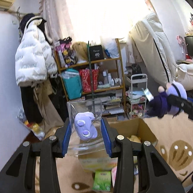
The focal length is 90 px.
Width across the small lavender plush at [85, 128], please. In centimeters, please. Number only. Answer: 2.4
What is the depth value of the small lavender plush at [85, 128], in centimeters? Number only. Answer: 10.8
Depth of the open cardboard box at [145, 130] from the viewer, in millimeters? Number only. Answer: 266
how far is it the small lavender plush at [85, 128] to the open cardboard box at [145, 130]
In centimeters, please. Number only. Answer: 28.1
